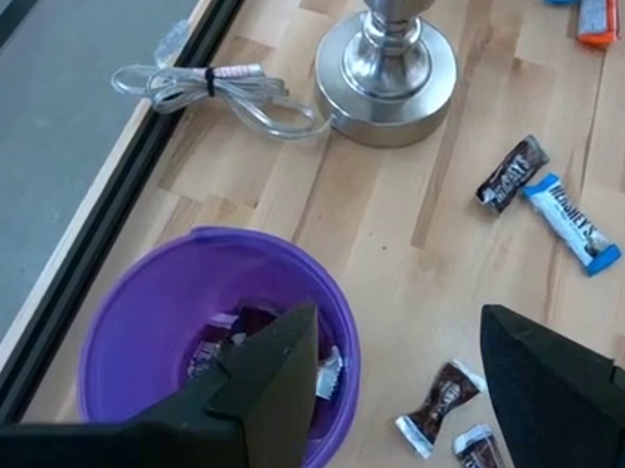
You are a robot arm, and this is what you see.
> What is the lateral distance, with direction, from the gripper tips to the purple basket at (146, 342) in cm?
14.4cm to the left
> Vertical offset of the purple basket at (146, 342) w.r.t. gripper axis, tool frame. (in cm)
10.9cm down
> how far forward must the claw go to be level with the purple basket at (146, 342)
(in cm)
~16.7cm
